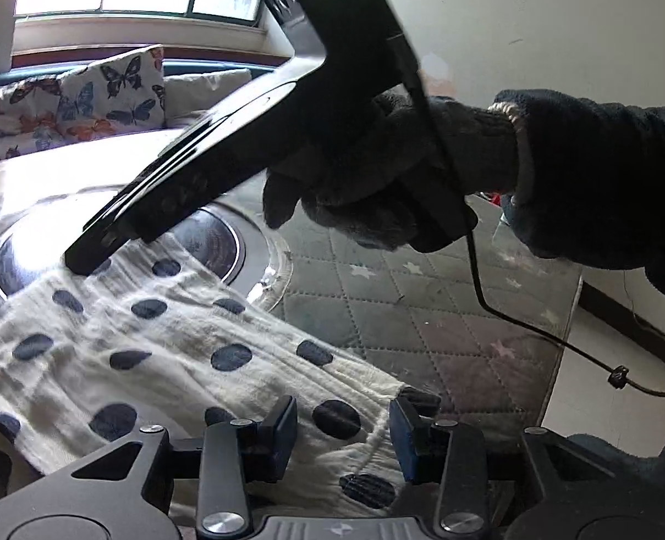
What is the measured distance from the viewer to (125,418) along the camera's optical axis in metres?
0.14

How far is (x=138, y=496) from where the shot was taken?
0.199 feet

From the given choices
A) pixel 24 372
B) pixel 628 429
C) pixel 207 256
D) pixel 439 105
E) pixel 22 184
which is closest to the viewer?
pixel 24 372

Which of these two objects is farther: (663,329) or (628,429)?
(663,329)

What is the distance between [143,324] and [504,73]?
225.9 centimetres

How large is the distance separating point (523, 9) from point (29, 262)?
93.21 inches

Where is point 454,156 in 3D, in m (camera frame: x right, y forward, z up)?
(0.063, 0.204, 0.061)

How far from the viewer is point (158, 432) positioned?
89 mm

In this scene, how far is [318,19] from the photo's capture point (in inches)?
5.16

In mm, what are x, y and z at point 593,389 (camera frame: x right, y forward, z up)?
(1099, 1419, -480)

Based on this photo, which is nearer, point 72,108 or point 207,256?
point 207,256

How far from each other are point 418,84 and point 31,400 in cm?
20.1

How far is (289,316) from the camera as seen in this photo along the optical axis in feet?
0.89

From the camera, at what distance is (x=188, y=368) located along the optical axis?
6.81 inches

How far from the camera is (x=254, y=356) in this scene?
0.631 feet

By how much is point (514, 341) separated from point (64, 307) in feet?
1.05

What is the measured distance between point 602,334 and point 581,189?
6.488 feet

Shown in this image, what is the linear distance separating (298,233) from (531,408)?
262 mm

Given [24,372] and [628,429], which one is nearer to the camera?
[24,372]

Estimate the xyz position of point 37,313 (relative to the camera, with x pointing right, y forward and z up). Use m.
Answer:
(-0.148, 0.166, -0.018)

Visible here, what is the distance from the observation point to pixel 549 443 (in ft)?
0.27

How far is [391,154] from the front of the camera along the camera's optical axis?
0.18 meters

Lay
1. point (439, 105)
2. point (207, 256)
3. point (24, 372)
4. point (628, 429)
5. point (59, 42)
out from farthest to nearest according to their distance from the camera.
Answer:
1. point (59, 42)
2. point (628, 429)
3. point (207, 256)
4. point (439, 105)
5. point (24, 372)
